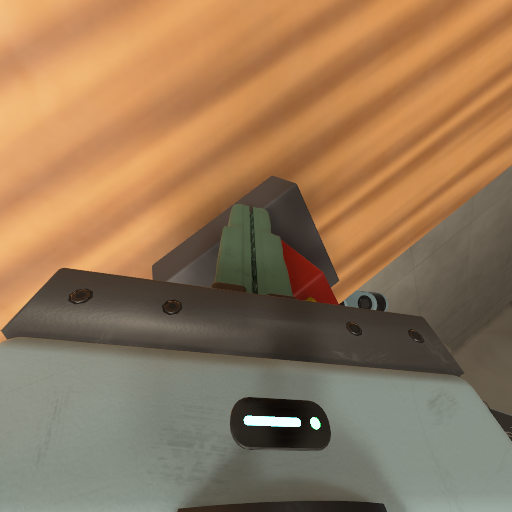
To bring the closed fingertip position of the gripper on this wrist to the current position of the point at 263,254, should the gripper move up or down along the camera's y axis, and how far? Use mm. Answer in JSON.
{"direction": "down", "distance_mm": 23}

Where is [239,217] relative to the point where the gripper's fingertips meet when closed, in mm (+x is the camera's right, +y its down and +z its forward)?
(-4, 2, -22)

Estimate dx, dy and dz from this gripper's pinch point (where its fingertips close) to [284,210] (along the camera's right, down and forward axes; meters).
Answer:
(0.025, -0.008, 0.012)

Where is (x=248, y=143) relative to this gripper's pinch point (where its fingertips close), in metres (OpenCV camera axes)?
(-0.001, -0.077, 0.059)

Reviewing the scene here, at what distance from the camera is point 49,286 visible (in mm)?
55

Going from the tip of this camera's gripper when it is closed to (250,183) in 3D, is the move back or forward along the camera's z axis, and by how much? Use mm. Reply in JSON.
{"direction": "forward", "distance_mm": 75}

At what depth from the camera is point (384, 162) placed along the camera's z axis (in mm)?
280

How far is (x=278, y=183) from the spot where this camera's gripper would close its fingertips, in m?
0.041

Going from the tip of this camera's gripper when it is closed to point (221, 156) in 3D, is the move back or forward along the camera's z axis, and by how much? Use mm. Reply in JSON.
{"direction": "forward", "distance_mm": 54}

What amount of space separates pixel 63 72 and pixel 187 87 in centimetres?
7.6

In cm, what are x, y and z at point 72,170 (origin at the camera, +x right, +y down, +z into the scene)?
(-13.3, -6.2, 17.0)

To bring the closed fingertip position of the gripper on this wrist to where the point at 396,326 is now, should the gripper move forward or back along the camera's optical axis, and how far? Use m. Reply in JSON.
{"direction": "back", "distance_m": 0.079}

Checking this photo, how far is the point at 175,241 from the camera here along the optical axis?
0.222 meters

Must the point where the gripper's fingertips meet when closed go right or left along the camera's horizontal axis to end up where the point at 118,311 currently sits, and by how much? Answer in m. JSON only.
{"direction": "left", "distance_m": 0.027}

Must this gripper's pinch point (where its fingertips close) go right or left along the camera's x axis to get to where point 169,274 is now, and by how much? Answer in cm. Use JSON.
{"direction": "left", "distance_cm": 5.2}

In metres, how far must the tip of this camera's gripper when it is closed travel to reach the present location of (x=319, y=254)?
0.076

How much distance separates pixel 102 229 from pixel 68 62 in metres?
0.110

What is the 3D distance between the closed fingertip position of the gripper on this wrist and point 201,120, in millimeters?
101

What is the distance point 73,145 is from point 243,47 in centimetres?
14.4

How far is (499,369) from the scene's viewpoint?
2.710 meters
